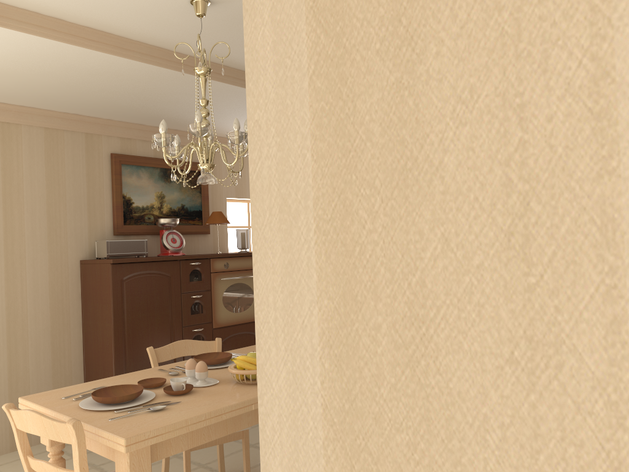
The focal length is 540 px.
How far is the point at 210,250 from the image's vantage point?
17.4ft

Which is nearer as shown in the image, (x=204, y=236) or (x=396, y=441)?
(x=396, y=441)

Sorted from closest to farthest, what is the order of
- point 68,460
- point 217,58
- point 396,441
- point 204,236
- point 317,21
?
1. point 396,441
2. point 317,21
3. point 217,58
4. point 68,460
5. point 204,236

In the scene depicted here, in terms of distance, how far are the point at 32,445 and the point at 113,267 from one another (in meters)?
1.43

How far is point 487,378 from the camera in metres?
0.23

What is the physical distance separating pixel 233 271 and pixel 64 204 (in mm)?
1482

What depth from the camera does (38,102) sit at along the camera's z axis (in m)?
3.92

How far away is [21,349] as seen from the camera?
3.97m

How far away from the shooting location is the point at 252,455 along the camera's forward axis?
3657mm

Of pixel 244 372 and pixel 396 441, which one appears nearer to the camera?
pixel 396 441

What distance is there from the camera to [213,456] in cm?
365

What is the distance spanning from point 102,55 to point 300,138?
3.14m

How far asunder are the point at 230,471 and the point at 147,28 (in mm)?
2662

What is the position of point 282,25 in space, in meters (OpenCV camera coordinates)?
(-0.02, -0.12, 0.31)

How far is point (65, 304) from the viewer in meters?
4.22

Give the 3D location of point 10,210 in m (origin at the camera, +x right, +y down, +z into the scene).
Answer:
(-2.20, -0.19, 3.95)

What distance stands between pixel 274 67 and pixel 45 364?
4400 mm

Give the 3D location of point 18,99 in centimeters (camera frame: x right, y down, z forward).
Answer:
(-208, -96, 383)

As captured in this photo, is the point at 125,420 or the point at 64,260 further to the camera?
the point at 64,260

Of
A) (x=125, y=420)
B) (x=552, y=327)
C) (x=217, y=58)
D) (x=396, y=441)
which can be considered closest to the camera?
(x=552, y=327)

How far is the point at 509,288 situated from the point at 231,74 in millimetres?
3674

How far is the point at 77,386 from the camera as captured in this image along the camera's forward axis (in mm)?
2540

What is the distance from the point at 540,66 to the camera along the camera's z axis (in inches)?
8.6
